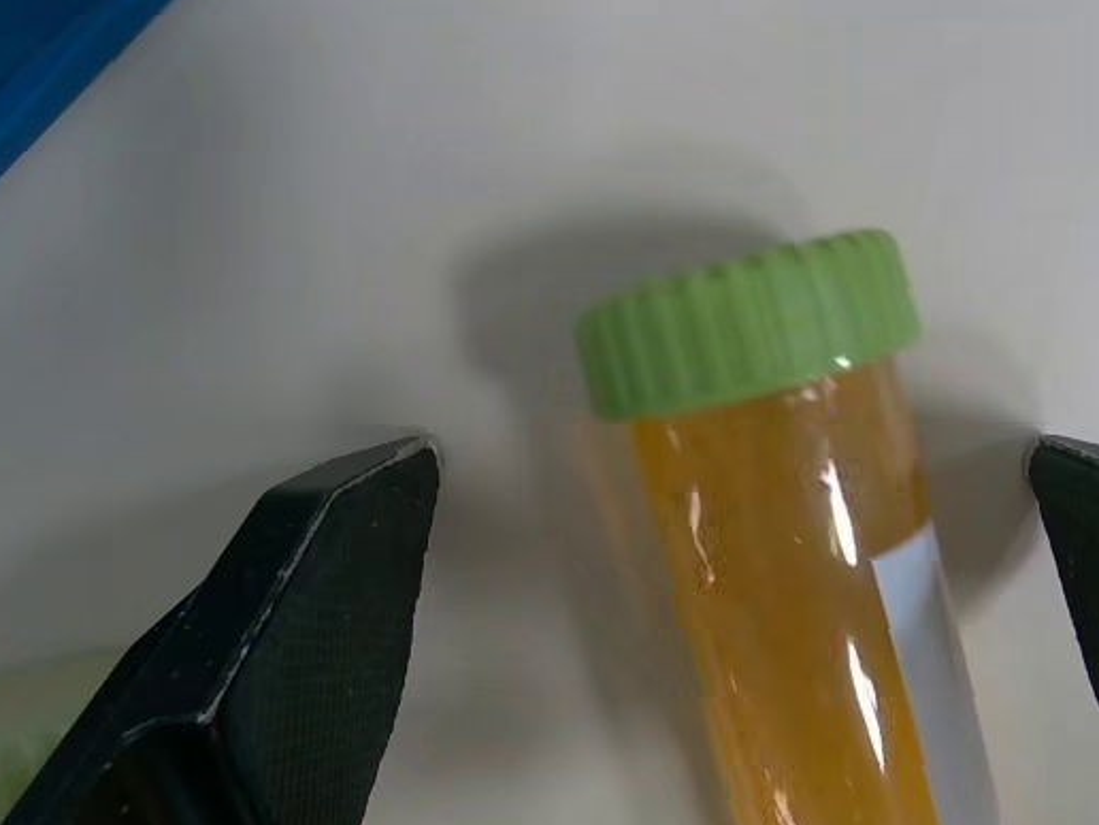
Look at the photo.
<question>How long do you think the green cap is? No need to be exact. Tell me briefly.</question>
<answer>I'd put the green cap at 4 cm.</answer>
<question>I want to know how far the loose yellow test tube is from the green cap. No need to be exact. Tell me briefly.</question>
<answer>Looks like 3 cm.</answer>
